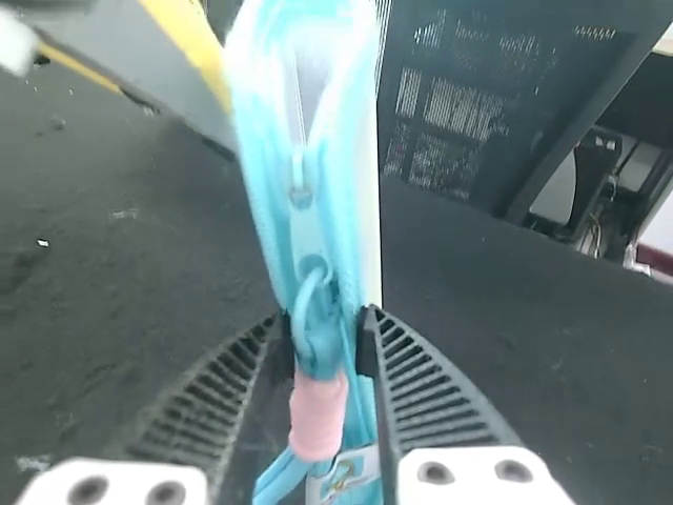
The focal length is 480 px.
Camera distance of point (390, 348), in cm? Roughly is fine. 11 centimeters.
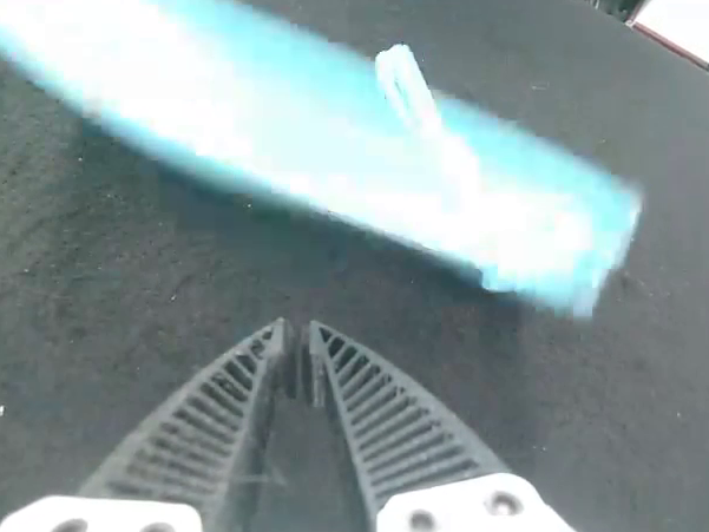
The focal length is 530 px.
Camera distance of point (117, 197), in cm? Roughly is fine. 23 centimeters.
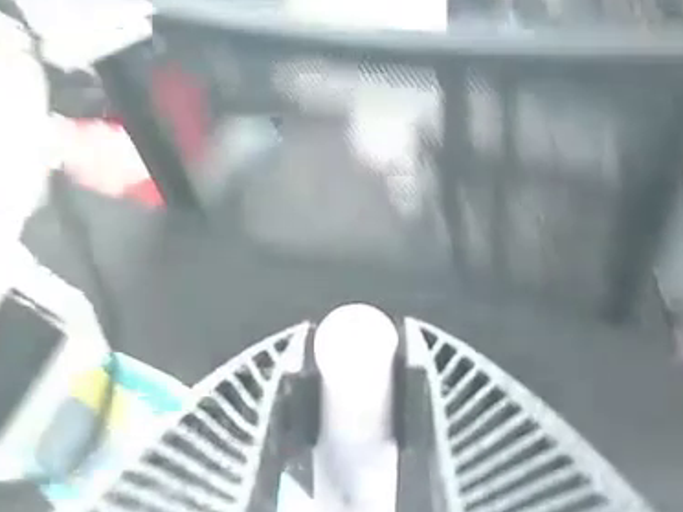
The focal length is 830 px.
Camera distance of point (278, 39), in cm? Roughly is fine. 57 centimeters.
